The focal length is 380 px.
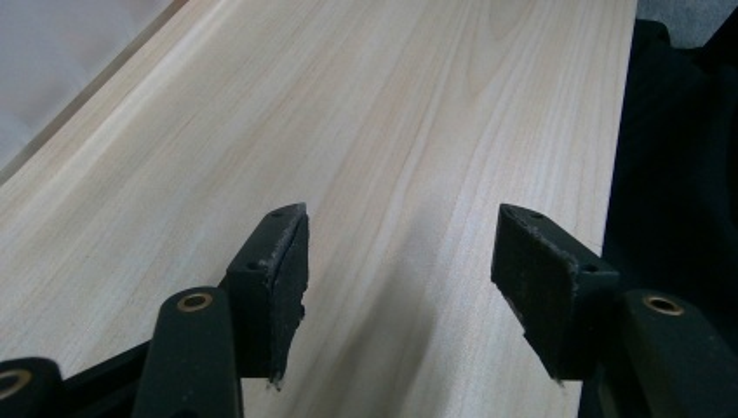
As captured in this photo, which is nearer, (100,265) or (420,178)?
(100,265)

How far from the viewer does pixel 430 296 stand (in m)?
0.13

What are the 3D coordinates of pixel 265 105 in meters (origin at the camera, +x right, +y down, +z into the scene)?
(-0.041, -0.041, 0.149)

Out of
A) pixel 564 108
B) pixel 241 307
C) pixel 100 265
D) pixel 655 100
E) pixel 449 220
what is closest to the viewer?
pixel 241 307

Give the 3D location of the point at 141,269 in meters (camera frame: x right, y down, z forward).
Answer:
(-0.073, 0.019, 0.120)

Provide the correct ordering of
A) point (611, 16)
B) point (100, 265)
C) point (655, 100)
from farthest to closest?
point (655, 100), point (611, 16), point (100, 265)

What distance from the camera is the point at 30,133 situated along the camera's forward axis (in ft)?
0.40

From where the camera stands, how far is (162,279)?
120mm

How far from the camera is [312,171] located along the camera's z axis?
142 mm

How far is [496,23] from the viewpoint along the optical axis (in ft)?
0.62

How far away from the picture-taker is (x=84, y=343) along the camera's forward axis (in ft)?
0.36

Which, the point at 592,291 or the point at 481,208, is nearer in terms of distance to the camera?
the point at 592,291

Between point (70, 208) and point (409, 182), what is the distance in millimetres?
117

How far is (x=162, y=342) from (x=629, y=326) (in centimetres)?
7.3

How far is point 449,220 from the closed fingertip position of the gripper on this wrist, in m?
0.04

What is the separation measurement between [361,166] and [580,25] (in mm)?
151

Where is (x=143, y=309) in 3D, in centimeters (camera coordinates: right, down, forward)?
(-7.0, 3.1, 11.6)

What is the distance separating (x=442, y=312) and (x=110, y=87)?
0.15 meters

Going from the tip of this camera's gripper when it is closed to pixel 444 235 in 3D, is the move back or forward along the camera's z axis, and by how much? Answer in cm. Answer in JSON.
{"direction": "forward", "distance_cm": 2.8}

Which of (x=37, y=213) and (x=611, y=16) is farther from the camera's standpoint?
(x=611, y=16)

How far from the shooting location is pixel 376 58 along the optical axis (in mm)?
168

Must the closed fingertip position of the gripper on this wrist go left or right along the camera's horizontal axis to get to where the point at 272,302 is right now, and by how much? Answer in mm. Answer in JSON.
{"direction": "left", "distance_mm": 27}

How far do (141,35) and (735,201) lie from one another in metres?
0.31

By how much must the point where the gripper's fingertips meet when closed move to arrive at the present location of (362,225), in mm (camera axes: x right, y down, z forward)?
(-12, -2, 24)

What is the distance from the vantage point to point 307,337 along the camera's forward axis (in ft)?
0.40

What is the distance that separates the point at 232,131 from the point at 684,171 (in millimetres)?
268

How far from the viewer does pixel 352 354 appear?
0.12 meters
